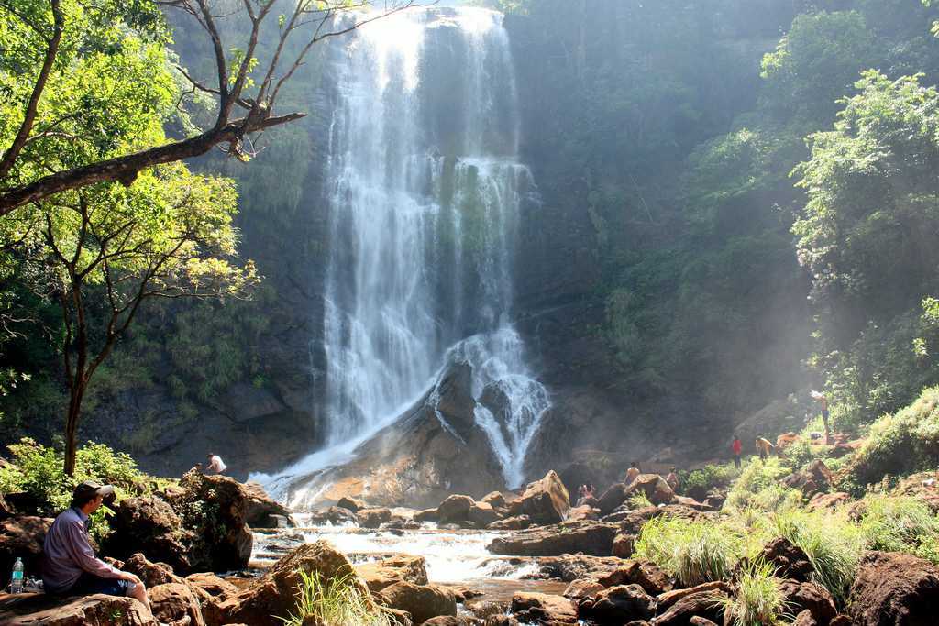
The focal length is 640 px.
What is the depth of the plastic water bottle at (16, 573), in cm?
679.5
